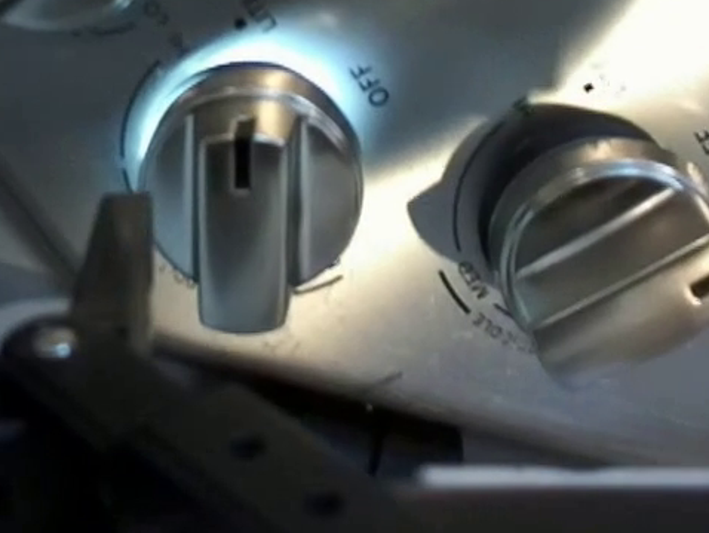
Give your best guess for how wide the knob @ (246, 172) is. 0.041m
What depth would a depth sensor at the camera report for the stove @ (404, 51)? 0.212m
